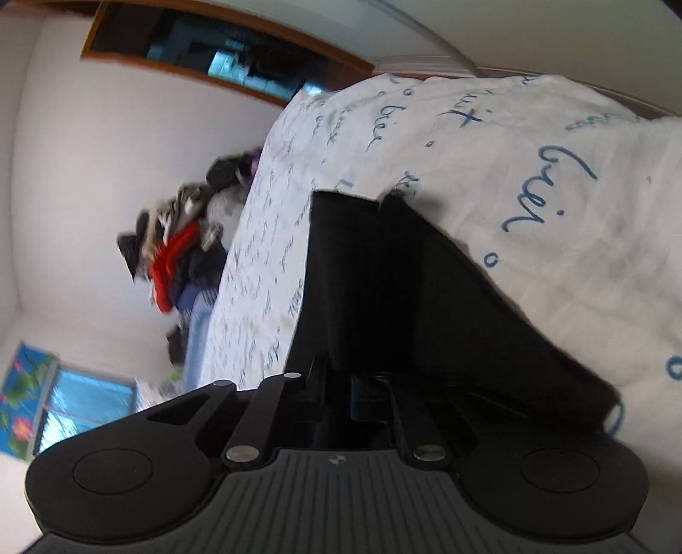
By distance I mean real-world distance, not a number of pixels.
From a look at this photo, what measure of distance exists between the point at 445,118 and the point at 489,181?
0.157 ft

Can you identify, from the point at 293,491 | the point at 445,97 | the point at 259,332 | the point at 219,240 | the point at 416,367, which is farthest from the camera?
the point at 219,240

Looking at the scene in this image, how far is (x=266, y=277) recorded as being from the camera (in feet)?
1.096

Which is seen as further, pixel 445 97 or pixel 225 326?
pixel 225 326

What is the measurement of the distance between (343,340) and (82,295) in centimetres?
339.9

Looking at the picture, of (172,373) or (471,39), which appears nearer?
(471,39)

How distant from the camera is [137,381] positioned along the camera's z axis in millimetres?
2416

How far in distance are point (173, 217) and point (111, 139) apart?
0.914 m

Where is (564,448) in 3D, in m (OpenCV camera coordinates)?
(0.051, 0.036, 0.051)

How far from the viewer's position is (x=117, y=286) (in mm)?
2483

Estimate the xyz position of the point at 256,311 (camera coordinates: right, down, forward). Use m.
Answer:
(-0.091, 0.027, 0.348)

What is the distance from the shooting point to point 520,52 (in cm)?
37.2

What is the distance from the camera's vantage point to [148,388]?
2.342m

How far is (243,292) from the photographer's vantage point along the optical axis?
43.1 cm

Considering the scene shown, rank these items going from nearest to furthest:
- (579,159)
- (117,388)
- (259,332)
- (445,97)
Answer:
1. (579,159)
2. (445,97)
3. (259,332)
4. (117,388)

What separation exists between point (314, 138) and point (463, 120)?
19.4 centimetres

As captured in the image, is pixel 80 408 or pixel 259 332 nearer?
pixel 259 332

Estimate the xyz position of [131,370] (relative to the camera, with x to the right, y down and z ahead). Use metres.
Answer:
(-2.090, 0.847, 2.660)

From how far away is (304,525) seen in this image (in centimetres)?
4.2

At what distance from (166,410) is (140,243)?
242.2 cm

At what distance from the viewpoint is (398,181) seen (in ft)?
0.487

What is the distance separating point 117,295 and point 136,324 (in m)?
0.391

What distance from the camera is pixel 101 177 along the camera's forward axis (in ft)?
6.330
